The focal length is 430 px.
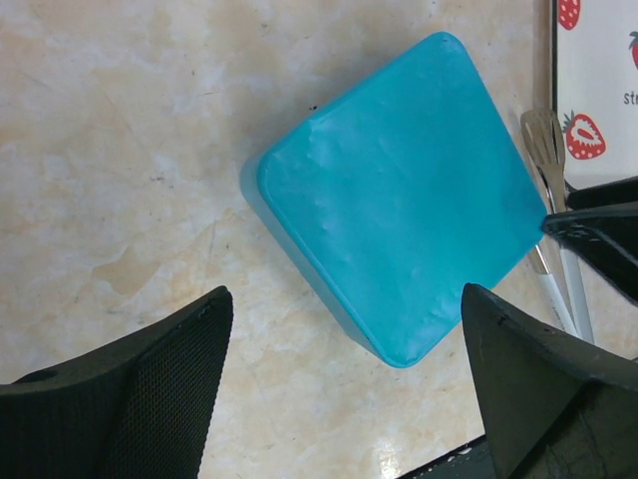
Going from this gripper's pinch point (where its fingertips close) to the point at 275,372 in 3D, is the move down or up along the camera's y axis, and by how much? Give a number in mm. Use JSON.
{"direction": "down", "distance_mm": 86}

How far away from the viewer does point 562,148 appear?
0.39 metres

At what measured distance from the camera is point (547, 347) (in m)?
0.09

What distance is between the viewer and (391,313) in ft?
0.98

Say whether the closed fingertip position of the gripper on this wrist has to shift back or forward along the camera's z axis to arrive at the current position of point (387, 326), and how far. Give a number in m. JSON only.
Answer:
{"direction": "forward", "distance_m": 0.151}

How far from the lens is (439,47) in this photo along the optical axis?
0.958 ft

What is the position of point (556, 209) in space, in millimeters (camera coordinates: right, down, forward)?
(237, -30, 412)

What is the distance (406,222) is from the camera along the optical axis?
297 millimetres

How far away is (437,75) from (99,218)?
0.25 meters

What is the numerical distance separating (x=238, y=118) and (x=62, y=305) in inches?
6.83

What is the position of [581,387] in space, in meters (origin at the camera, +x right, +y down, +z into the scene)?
(0.045, 0.025, 0.070)

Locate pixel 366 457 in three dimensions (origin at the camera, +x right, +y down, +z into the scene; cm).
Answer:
(4.2, 19.3, 37.8)

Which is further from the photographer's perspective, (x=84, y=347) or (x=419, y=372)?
(x=419, y=372)

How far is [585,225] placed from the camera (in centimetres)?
26.5

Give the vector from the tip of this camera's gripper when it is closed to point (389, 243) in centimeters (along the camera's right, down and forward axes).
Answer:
(3.9, -1.6, 14.5)

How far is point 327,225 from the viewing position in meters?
0.28

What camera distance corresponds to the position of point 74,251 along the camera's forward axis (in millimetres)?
291

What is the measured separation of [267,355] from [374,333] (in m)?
0.09

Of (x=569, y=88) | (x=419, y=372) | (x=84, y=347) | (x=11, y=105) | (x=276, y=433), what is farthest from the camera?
(x=569, y=88)

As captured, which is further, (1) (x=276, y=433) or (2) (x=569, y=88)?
(2) (x=569, y=88)

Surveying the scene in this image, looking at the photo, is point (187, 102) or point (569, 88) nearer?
point (187, 102)

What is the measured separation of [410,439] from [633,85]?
0.45m

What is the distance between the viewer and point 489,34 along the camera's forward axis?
1.260ft

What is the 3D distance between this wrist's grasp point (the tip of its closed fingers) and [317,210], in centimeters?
13.1

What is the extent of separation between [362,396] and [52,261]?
0.26m

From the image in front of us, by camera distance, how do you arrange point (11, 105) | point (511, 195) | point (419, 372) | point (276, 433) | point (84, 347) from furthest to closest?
1. point (419, 372)
2. point (276, 433)
3. point (511, 195)
4. point (84, 347)
5. point (11, 105)

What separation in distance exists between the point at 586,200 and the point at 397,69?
0.16 metres
